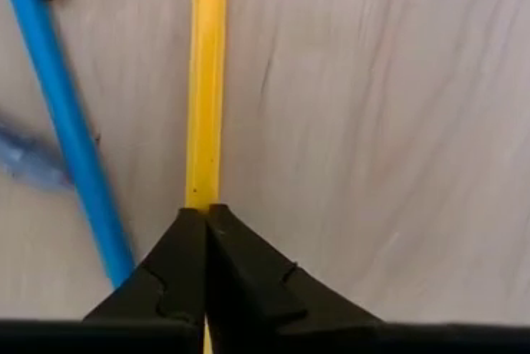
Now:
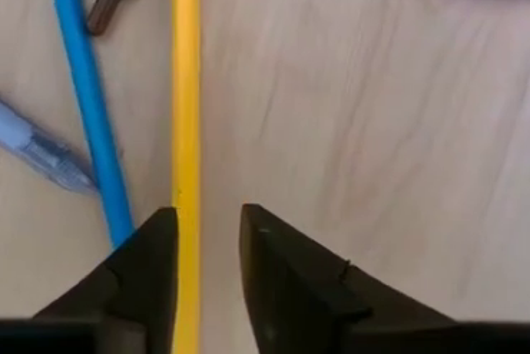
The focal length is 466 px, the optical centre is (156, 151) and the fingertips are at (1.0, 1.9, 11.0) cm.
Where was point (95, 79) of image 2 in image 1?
[56, 52]
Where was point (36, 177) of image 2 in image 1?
out of view
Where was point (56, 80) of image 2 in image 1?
[9, 58]
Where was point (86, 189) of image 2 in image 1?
[60, 186]
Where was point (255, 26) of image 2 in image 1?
out of view
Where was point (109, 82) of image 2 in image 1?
[73, 53]
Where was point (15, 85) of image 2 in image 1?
out of view
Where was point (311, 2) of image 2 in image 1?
out of view
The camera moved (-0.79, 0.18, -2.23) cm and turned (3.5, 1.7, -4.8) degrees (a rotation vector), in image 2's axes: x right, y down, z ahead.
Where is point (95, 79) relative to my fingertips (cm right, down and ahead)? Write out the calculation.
In image 1: (56, 52)
Lens distortion: small
Corrected for the turn = (56, 52) rotated by (-3.5, -1.7, 4.8) degrees = (50, 72)
Shift in x = 50 - 95 = -45 px
Pixels from centre = 50 - 156 = -106 px
Depth = (focal length * move right - pixels from centre * move ahead) / shift = (466 * (-0.79) - (-106) * (-2.23)) / (-45) = (-368.14 - 236.38) / (-45) = -604.52 / (-45) = 13.4 cm
Right of the camera = (x - centre x) * depth / focal length = (95 - 156) * 13.4 / 466 = -1.8 cm
Down from the camera = (y - centre y) * depth / focal length = (79 - 151) * 13.4 / 466 = -2.1 cm
Offset = (right, down, depth) - fingertips = (-1.8, -2.1, 13.4) - (1.0, 1.9, 11.0) = (-2.8, -4.0, 2.4) cm
Is that point where the fingertips would close? no
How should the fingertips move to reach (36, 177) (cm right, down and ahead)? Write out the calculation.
In image 1: out of view, so can't triangulate
Depth ≈ 13.5 cm
Right of the camera = (x - centre x) * depth / focal length = (36 - 156) * 13.5 / 466 = -3.5 cm
Down from the camera = (y - centre y) * depth / focal length = (177 - 151) * 13.5 / 466 = 0.8 cm
Offset = (right, down, depth) - fingertips = (-3.5, 0.8, 13.5) - (1.0, 1.9, 11.0) = (-4.5, -1.1, 2.5) cm
Is that point where the fingertips would close? no
